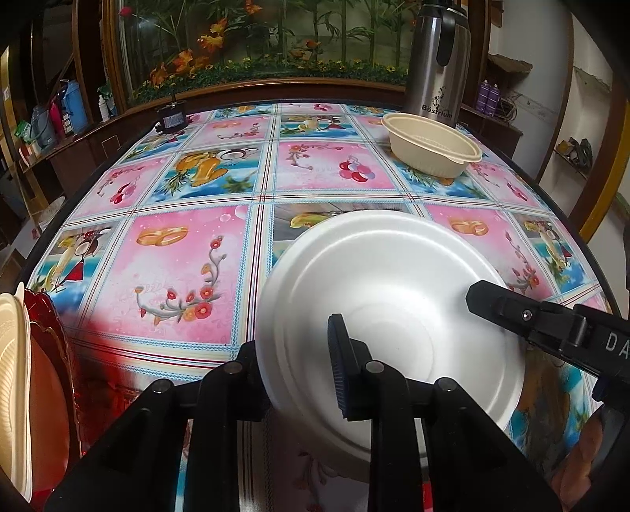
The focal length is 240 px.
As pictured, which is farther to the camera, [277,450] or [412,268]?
[412,268]

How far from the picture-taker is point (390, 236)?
0.128m

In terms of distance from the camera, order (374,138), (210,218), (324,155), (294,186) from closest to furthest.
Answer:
(210,218) < (294,186) < (324,155) < (374,138)

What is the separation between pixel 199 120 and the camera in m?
0.427

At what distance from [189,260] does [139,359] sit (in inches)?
3.24

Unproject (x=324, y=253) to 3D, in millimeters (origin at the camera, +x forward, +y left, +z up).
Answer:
(117, -11, 2)

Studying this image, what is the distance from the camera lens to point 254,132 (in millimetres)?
345

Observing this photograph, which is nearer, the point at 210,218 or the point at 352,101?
the point at 210,218

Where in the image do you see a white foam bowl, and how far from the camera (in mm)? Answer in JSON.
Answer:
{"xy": [394, 299], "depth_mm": 134}

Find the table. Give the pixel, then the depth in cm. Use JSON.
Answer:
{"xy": [189, 268], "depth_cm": 16.4}

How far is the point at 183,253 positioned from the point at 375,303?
0.143 m

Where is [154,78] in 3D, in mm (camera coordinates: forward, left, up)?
(825, 775, 941)

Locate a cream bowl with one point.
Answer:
(431,143)

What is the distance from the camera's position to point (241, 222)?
0.639 feet

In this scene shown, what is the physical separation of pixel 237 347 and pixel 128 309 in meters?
0.090

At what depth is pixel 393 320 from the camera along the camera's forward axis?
13.0cm

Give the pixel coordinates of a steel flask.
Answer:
(437, 59)

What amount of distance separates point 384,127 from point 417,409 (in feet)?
1.445

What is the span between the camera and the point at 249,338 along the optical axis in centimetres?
13.1

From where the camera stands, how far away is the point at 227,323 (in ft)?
0.447

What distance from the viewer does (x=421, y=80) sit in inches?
12.95
